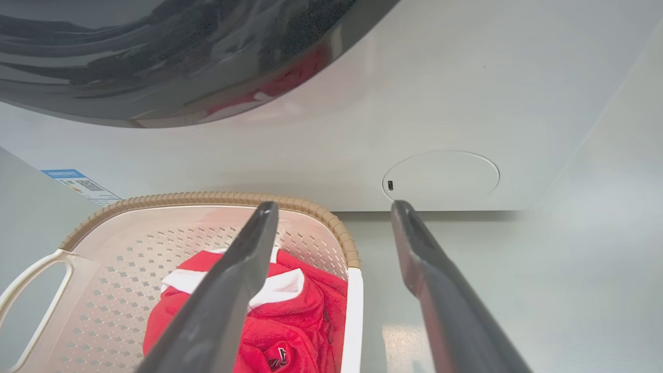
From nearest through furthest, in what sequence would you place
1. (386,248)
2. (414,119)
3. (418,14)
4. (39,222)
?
(418,14) < (414,119) < (386,248) < (39,222)

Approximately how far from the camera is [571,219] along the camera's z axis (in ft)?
0.940

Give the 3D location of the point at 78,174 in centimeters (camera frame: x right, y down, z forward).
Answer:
(-31.2, -1.5, 36.3)

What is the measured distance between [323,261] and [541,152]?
22.0 centimetres

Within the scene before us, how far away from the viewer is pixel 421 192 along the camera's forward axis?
12.24 inches

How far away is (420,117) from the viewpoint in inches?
9.15

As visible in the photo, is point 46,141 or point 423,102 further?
point 46,141

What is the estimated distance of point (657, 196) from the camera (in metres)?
0.272

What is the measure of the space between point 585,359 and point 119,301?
1.443 feet

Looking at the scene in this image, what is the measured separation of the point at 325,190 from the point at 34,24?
254mm

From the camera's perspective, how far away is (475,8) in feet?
0.545

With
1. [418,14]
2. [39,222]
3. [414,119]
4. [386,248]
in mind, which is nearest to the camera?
[418,14]

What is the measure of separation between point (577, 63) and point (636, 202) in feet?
0.678

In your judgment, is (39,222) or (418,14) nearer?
(418,14)

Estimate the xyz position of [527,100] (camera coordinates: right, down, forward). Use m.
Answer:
(0.146, -0.064, 0.209)

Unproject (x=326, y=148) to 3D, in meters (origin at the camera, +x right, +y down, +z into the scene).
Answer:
(-0.005, -0.036, 0.275)

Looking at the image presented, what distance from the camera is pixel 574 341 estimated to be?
225 mm

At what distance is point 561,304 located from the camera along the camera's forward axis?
0.245 m

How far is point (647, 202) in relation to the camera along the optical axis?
272mm

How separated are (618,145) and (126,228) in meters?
0.559

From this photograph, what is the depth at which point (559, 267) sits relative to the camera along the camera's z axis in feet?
0.865

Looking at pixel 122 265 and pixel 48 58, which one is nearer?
pixel 48 58

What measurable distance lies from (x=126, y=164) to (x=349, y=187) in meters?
0.251
